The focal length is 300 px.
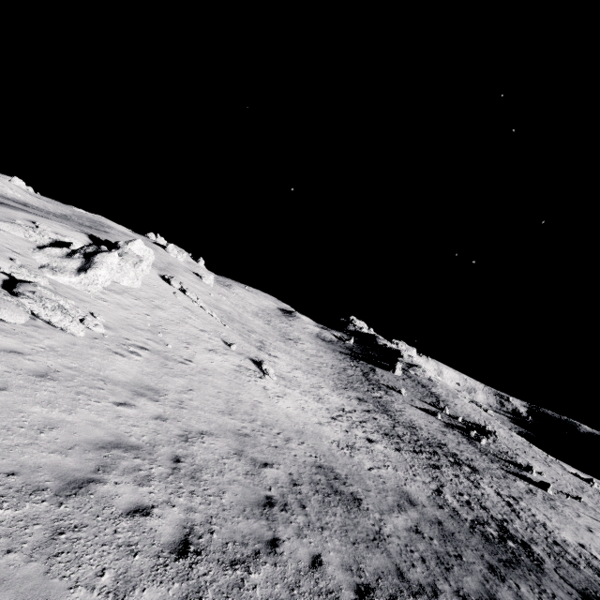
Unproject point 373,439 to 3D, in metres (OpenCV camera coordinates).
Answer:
(5.81, 11.00, 23.70)

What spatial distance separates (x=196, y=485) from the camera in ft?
23.9

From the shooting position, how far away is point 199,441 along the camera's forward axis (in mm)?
9555

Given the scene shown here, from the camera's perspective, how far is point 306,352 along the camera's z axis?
6297cm

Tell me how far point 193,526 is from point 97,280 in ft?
45.8

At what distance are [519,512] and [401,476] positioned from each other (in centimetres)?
1147

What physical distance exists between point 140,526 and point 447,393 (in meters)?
80.9

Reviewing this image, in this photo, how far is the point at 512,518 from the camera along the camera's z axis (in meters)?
19.5

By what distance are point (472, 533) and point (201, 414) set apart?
45.8ft

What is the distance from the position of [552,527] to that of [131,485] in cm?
2954

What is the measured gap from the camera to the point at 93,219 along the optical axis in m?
58.7

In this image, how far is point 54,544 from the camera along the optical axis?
13.6 ft

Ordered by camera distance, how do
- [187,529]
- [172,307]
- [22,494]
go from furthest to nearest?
[172,307]
[187,529]
[22,494]

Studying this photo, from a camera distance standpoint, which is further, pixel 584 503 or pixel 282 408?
pixel 584 503

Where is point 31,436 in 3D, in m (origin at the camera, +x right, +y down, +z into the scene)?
(-5.19, 2.64, 5.80)

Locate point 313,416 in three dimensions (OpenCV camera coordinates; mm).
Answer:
(966, 8292, 21312)

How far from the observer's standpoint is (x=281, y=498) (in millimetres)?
9008

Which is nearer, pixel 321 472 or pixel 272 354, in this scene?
pixel 321 472

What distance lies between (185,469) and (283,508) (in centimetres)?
303

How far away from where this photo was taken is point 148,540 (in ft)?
16.5

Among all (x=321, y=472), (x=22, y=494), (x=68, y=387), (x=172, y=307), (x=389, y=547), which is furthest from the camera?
(x=172, y=307)

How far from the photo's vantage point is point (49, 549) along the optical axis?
4.03 m

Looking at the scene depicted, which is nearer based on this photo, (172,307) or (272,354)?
(172,307)
